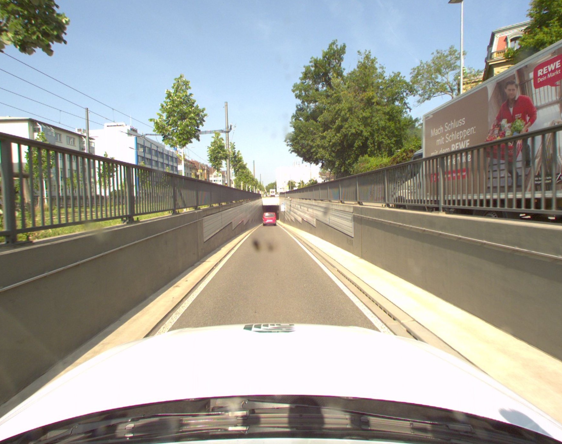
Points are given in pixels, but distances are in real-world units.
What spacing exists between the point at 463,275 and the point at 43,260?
512 cm

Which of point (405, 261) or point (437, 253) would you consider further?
point (405, 261)

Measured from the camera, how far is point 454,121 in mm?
6965

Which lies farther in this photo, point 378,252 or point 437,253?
point 378,252

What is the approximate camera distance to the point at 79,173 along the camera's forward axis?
3722 millimetres

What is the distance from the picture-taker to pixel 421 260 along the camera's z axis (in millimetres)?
5766

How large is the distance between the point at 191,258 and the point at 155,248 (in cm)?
275

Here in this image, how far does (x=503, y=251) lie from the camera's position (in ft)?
12.4

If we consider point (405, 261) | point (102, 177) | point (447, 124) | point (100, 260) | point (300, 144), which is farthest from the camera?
point (300, 144)

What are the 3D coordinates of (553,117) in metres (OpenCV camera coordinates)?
(3.94, -1.51, 4.65)

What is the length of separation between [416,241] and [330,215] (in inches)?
316

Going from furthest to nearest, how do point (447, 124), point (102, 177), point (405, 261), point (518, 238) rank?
point (447, 124), point (405, 261), point (102, 177), point (518, 238)

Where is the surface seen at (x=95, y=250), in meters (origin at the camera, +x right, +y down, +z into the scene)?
(-2.28, 0.34, 3.69)

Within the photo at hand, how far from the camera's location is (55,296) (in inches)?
117

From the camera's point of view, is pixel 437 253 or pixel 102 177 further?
pixel 437 253

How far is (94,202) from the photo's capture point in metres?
4.08

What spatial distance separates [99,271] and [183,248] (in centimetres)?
382

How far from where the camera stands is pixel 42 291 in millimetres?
2801

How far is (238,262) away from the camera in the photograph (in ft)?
30.0

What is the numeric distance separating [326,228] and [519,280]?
1138 centimetres

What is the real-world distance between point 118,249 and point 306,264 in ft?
17.8

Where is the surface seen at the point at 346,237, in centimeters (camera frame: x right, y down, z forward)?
(228, 54, 1123)

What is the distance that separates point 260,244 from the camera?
14.6 meters
